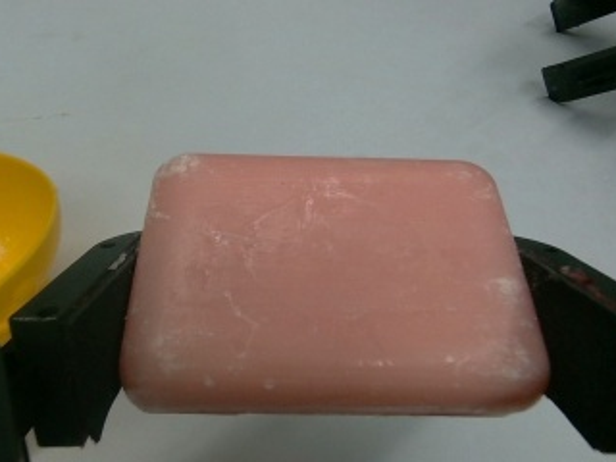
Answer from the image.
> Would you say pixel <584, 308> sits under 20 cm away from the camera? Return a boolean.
true
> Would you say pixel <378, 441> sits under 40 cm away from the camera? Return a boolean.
true
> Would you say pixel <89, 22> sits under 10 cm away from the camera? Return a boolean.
false
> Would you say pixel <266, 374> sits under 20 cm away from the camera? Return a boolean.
true
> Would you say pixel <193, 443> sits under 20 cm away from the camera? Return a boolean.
true
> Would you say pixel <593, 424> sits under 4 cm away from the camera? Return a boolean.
false
